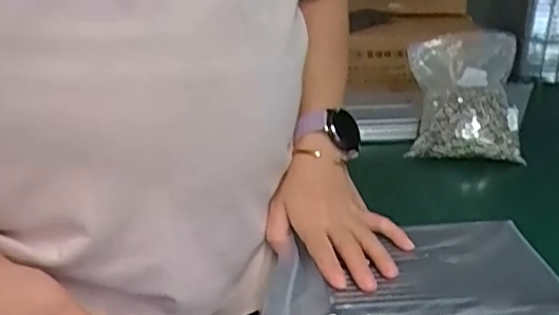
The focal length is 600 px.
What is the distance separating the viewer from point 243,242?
0.524 metres

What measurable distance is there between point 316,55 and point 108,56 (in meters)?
0.282

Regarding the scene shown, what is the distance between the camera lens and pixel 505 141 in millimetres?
759

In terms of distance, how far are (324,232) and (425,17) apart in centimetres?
83.5

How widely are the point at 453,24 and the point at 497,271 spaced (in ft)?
2.778

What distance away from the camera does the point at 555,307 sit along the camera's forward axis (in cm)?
44.3

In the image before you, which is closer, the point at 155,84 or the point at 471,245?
the point at 155,84

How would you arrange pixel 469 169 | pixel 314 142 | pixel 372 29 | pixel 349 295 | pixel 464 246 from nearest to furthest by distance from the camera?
1. pixel 349 295
2. pixel 464 246
3. pixel 314 142
4. pixel 469 169
5. pixel 372 29

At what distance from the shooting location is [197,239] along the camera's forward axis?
1.484 feet

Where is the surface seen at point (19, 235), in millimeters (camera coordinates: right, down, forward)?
(-197, 59, 455)

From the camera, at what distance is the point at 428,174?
808 millimetres

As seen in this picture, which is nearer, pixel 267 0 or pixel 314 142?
pixel 267 0

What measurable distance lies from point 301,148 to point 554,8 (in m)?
0.760

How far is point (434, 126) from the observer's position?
2.590ft

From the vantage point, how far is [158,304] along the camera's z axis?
0.466 metres

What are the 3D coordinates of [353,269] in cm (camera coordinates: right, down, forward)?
(5.8, 8.7, 47.0)

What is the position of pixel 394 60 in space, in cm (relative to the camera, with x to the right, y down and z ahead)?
(20.4, -17.0, 105.9)

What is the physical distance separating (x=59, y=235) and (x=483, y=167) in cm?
54.6

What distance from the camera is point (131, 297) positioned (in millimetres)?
460

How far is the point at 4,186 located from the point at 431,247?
347 millimetres

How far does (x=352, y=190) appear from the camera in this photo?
554 mm

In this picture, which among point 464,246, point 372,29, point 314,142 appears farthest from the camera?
point 372,29

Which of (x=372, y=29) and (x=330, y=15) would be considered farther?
(x=372, y=29)
